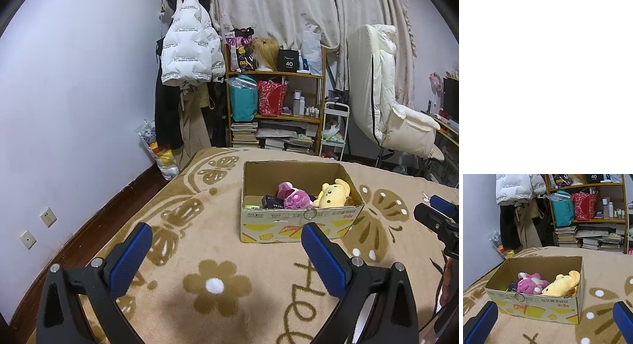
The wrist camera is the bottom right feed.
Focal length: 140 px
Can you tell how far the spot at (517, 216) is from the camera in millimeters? Roughly 1236mm.
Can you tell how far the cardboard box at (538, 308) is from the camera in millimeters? Roughly 308mm.
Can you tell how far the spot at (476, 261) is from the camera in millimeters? Roughly 1291mm.
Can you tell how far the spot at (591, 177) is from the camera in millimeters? Roughly 967mm.
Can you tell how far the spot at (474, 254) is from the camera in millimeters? Roughly 1259mm.
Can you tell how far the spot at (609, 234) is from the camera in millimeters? Roughly 1163mm.
